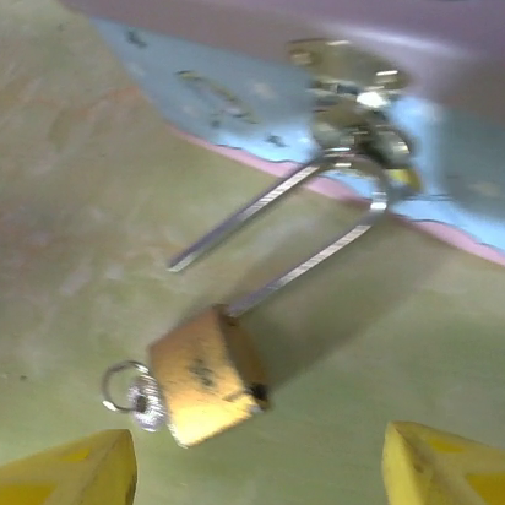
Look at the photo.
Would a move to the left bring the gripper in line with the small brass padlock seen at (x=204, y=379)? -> yes
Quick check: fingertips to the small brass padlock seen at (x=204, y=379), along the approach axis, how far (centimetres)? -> roughly 2.9 cm
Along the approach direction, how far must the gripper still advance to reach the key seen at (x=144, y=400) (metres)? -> roughly 0.042 m
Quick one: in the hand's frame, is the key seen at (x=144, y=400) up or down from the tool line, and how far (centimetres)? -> down: 2.4 cm
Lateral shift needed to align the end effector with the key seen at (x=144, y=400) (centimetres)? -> left: 3.3 cm
